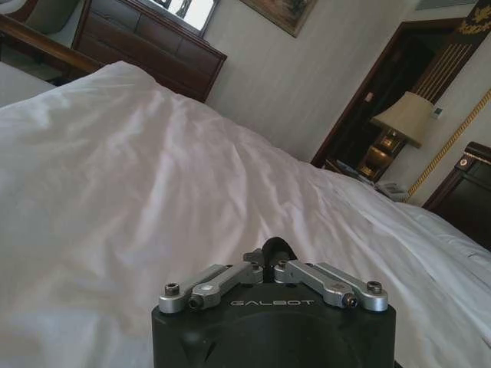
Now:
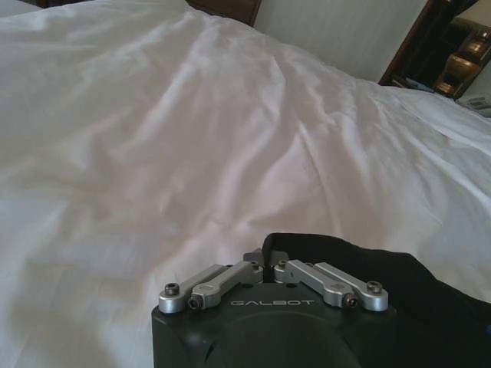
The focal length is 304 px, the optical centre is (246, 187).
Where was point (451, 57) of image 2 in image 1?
[371, 147]
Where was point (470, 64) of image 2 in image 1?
[384, 155]
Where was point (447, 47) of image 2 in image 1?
[367, 135]
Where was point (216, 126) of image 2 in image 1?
[197, 223]
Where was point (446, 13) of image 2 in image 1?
[366, 110]
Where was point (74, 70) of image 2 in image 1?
[80, 170]
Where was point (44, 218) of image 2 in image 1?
[83, 330]
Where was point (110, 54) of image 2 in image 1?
[104, 148]
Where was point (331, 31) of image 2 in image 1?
[275, 109]
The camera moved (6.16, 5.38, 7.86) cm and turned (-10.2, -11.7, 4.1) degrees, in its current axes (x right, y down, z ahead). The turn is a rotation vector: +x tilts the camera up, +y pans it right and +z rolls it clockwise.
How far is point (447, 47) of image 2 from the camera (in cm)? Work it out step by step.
Same point in image 1: (367, 135)
Lens distortion: small
With the camera's turn undone = (367, 135) rotated by (10.2, 11.7, -4.1) degrees = (449, 54)
Shift in y = 54 - 47 = 7 px, too small to triangulate
Depth by eye ~ 287.9 cm
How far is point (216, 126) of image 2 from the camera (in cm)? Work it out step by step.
Same point in image 1: (197, 223)
Lens distortion: small
With the camera's turn undone = (197, 223) rotated by (10.2, 11.7, -4.1) degrees = (260, 170)
Shift in x = 260 - 216 = 44 px
Pixels from centre = 260 - 246 = 14 px
Depth = (focal length * move right - pixels from centre * move ahead) / shift = (304 * 6.16 - 14 * 7.86) / 44 = (1872.64 - 110.04) / 44 = 1762.6 / 44 = 40.1 cm
